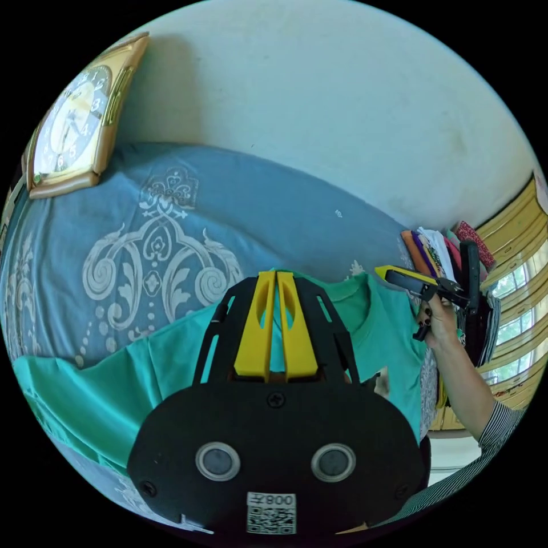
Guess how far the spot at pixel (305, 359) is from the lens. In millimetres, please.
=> ~66mm.
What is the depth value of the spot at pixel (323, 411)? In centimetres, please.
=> ~4.3cm.
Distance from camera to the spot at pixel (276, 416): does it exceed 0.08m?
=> No.
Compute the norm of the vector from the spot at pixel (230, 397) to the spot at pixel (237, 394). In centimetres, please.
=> ~0.3cm.
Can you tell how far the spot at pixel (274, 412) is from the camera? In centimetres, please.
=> ~4.4cm.
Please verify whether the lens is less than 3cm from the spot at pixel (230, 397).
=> No.
